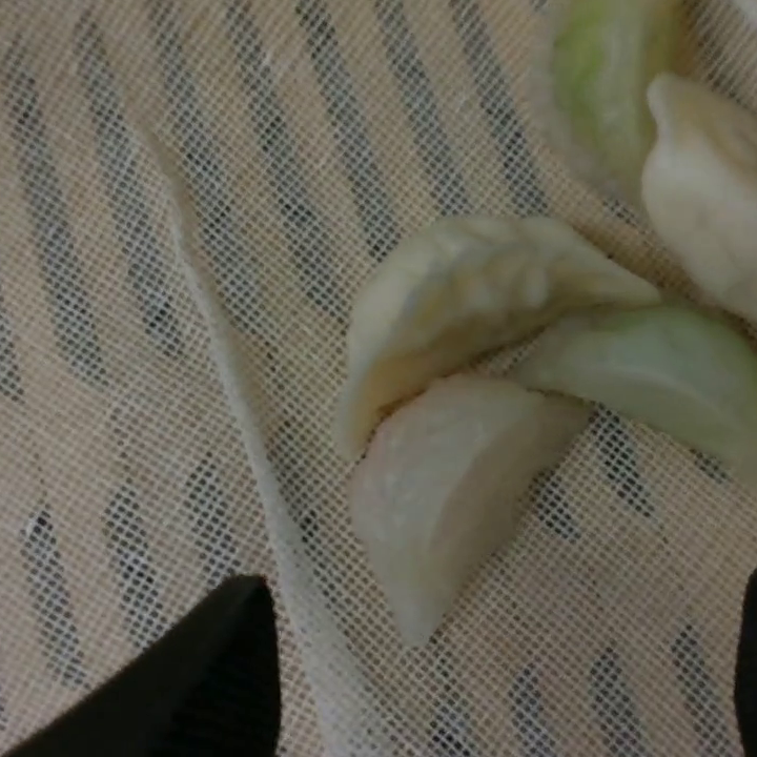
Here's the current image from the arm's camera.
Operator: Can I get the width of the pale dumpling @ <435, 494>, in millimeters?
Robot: 29
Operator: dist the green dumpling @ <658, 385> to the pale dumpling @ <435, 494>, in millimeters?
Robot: 41
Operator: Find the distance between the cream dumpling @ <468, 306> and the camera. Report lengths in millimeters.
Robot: 151
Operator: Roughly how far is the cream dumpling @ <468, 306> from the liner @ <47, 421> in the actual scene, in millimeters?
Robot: 72
